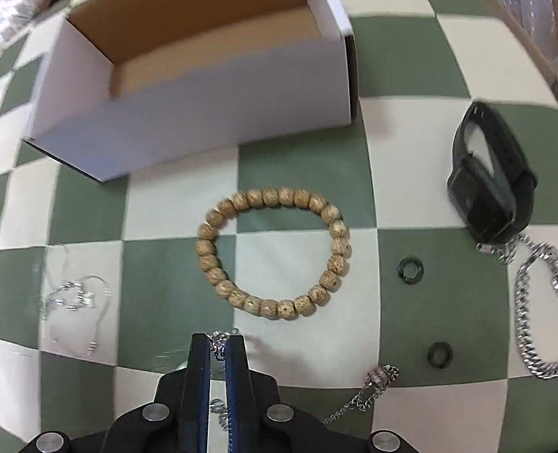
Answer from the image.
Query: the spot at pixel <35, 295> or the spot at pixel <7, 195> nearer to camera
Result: The spot at pixel <35, 295>.
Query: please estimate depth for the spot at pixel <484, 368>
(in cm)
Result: 14.0 cm.
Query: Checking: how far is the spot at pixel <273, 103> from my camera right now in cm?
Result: 16.3 cm.
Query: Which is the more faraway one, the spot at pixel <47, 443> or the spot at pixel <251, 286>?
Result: The spot at pixel <251, 286>.
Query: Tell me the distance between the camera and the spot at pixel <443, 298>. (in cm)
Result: 15.4 cm.
